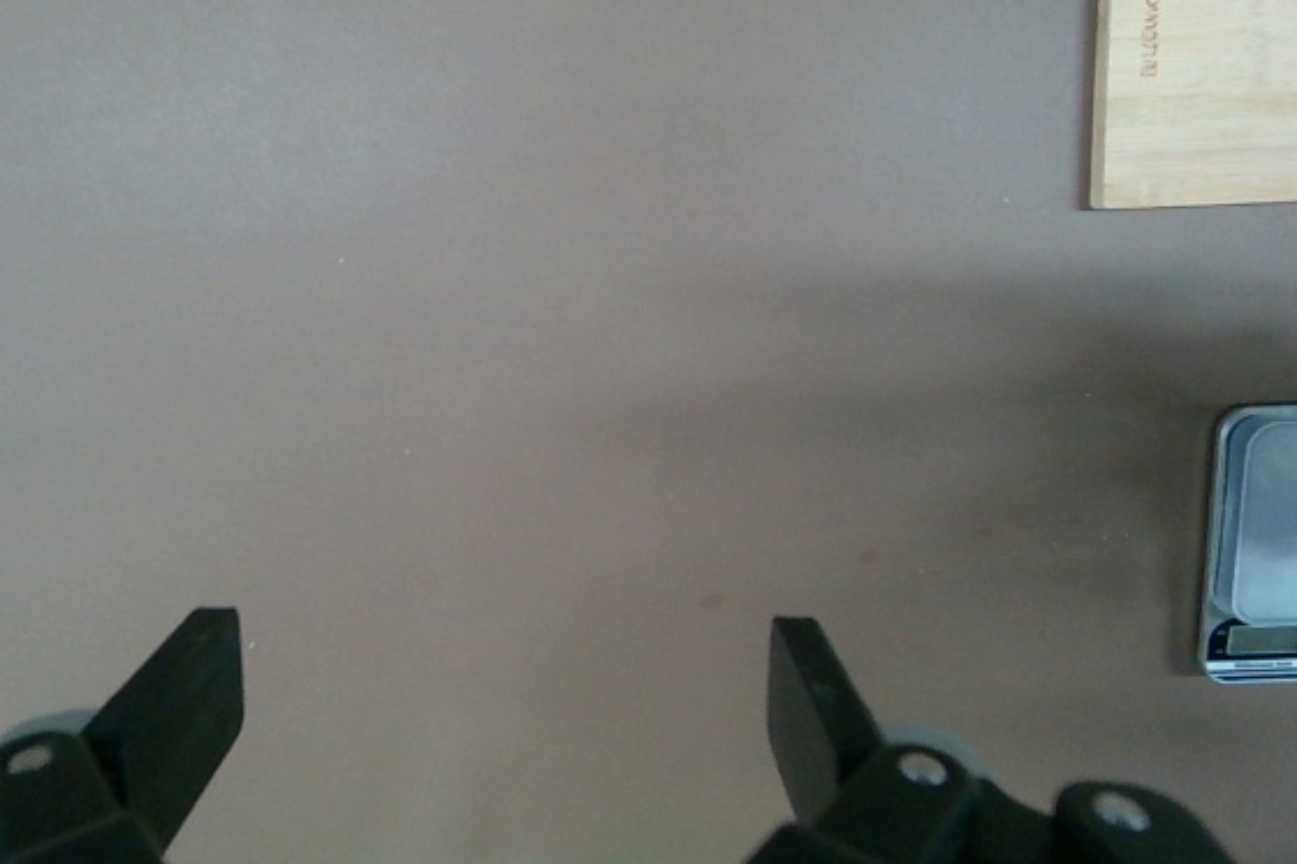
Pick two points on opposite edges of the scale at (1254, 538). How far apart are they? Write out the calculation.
Physical size: about 20.0 cm
Opposite edges: (1247, 406), (1247, 682)
Size in pixels = 682 - 406 = 276 px
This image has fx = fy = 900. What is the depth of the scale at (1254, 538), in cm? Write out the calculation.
Depth = focal length * physical size / size in pixels = 900 * 20.0 / 276 = 65.2 cm
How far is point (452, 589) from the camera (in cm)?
63.5
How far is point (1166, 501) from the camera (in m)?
0.64
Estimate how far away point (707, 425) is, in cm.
62.2
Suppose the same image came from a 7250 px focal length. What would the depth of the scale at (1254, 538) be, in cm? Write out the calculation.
Depth = focal length * physical size / size in pixels = 7250 * 20.0 / 276 = 525.4 cm
